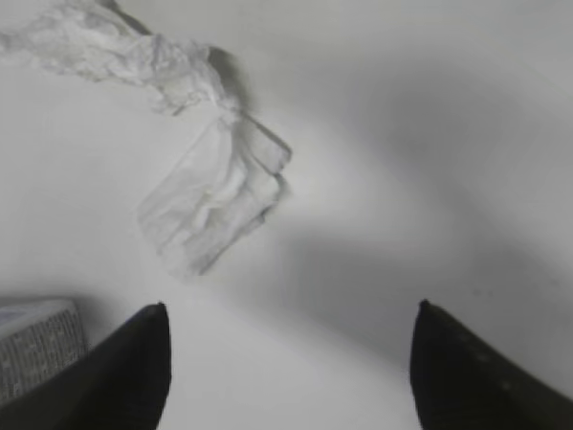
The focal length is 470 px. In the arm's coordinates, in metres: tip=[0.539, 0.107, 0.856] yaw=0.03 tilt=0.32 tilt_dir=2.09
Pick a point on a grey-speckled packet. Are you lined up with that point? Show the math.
Grey-speckled packet: pixel (20, 346)
Going straight down, the gripper lands at: (315, 269)
Offset right in the image ≈ -0.100 m
Offset up in the image ≈ -0.019 m
Image right, in the arm's axes = (cos(yaw), sin(yaw)) = (cos(0.03), sin(0.03)) = (1.000, 0.030)
Image up, in the arm's axes = (-sin(yaw), cos(yaw)) = (-0.030, 1.000)
Move = offset right * image right + offset up * image up = -0.100 * (1.000, 0.030) + (-0.019) * (-0.030, 1.000) = (-0.099, -0.022) m
Target = tip + move = (0.539, 0.107) + (-0.099, -0.022) = (0.440, 0.085) m
Length of the move = sqrt((-0.099)^2 + (-0.022)^2) = 0.101 m
Lined up (within 0.02 m)? 0.101 >= 0.02, so no
